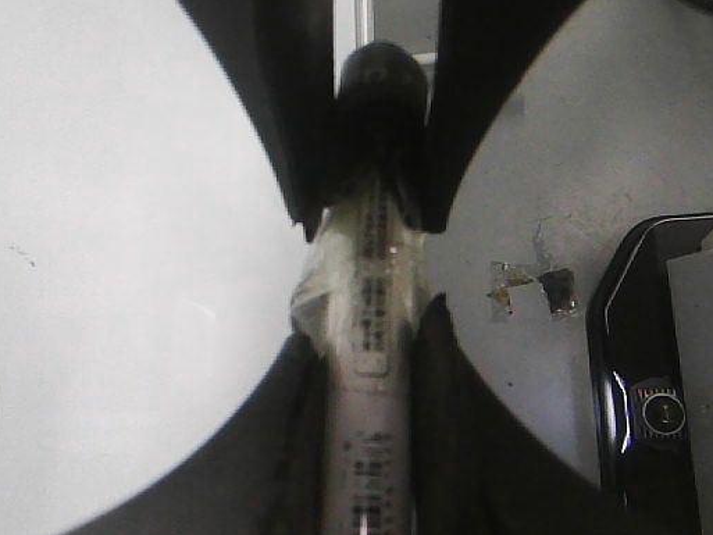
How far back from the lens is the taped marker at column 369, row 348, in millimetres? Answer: Roughly 116 mm from the viewpoint.
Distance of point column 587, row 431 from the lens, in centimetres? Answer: Looks like 103.7 cm.
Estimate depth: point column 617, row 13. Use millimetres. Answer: Somewhere near 1131 mm.
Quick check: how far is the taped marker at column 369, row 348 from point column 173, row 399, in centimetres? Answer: Straight line: 25.4 cm.
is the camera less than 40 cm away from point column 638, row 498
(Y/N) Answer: N.
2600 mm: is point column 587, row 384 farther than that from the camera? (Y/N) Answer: N.
